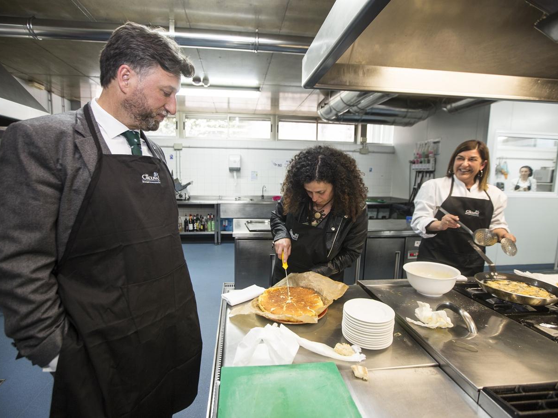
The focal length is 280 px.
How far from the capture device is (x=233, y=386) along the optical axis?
0.74m

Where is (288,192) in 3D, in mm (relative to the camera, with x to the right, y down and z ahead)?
(61, -109, 1834)

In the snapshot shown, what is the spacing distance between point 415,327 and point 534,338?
39 cm

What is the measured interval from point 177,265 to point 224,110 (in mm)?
5484

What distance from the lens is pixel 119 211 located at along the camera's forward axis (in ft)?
2.95

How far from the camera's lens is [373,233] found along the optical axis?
130 inches

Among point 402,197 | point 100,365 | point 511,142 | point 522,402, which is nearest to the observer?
point 522,402

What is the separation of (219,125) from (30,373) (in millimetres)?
5324

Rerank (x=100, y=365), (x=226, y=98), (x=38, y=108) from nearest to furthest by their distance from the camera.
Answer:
(x=100, y=365), (x=38, y=108), (x=226, y=98)

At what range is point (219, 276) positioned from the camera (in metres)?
4.03

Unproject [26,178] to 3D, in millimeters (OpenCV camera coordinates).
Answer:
(-700, -84, 749)

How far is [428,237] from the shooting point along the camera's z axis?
2.19m

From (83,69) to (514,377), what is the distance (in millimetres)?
5154

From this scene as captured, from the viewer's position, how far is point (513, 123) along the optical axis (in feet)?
13.3

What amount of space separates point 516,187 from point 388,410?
488cm

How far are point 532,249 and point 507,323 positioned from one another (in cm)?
444

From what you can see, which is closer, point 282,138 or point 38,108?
point 38,108

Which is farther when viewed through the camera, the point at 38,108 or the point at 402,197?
the point at 402,197

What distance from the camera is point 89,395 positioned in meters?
0.85

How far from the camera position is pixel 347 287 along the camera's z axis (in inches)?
55.2

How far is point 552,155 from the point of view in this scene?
14.0ft

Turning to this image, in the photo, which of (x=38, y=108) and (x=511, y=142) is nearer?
(x=38, y=108)

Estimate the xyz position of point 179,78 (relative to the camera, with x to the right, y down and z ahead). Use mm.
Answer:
(-384, -503, 1055)
